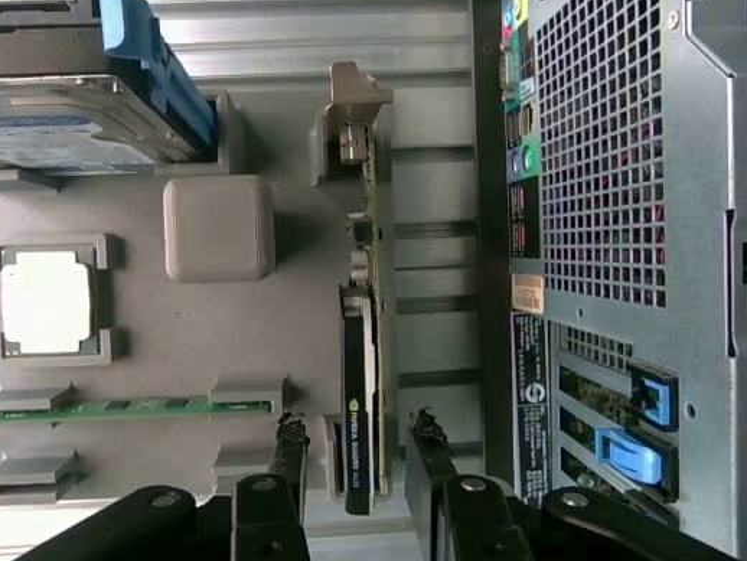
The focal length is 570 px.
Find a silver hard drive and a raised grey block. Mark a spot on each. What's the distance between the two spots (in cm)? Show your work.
Silver hard drive: pixel (29, 117), depth ≈ 17.1 cm
Raised grey block: pixel (218, 228), depth ≈ 15.4 cm
Offset in the image plane ≈ 7.0 cm
Depth offset = 17.1 - 15.4 = 1.7 cm
Distance = sqrt(offset in the image plane^2 + depth offset^2) = sqrt(7.0^2 + 1.7^2) = 7.2 cm
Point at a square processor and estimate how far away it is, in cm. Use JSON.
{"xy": [48, 302], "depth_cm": 27.4}
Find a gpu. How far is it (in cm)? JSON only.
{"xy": [359, 391], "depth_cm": 22.2}
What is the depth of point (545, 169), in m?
0.24
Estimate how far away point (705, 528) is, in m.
0.15
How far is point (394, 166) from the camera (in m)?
0.30
